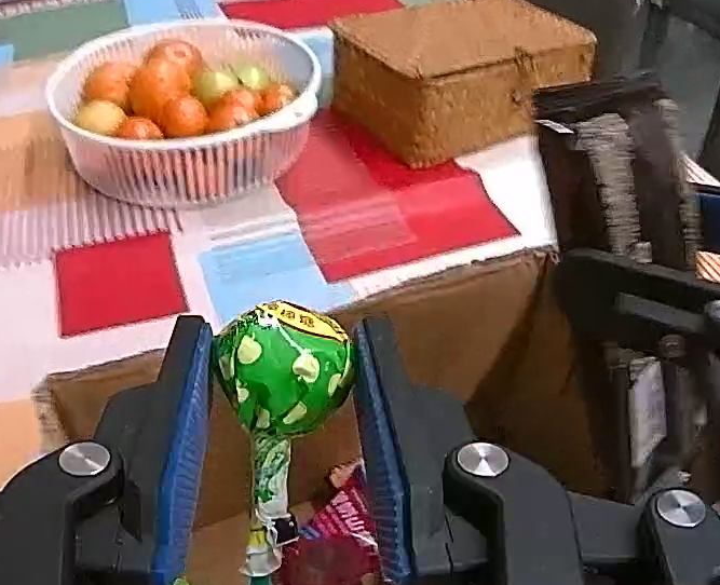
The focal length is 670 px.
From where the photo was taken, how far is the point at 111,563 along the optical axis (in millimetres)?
69

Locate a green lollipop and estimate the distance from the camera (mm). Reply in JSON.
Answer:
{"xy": [284, 367], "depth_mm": 114}

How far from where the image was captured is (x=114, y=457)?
0.082 meters

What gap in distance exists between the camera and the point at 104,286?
472mm

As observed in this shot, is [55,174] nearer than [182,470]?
No

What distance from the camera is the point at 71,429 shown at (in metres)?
0.242

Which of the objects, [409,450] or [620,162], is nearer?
[409,450]

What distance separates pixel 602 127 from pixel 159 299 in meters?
0.388

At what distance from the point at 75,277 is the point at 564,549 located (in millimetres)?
472

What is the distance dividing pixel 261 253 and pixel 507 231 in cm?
20.4

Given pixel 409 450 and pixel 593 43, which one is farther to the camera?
pixel 593 43

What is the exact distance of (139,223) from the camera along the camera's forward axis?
52.6cm

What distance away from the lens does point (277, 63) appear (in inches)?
25.35

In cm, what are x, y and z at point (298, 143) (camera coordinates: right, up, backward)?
(-5.5, 13.5, -59.0)

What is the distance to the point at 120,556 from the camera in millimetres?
71

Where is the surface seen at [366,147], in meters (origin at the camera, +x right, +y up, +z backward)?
(0.007, 0.139, -0.628)

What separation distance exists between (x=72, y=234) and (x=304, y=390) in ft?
1.514

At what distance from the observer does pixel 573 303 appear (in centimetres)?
14.4
